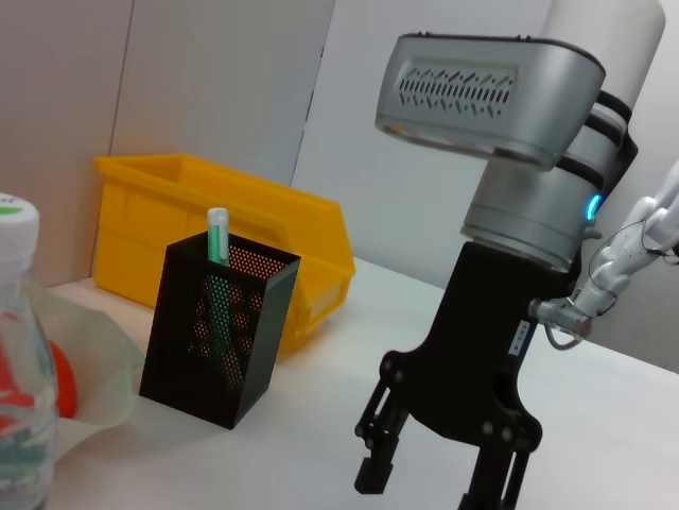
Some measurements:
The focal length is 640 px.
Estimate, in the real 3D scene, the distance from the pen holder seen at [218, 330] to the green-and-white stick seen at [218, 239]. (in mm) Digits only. 73
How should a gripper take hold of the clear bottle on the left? It should grip the bottle's sides gently and keep it upright, so that the plastic is not crushed.
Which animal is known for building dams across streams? The beaver.
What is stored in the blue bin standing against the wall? The bin is yellow, not blue, and its contents are not visible.
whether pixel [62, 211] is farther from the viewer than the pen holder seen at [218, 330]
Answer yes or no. yes
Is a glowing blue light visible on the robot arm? Yes, a blue light is visible.
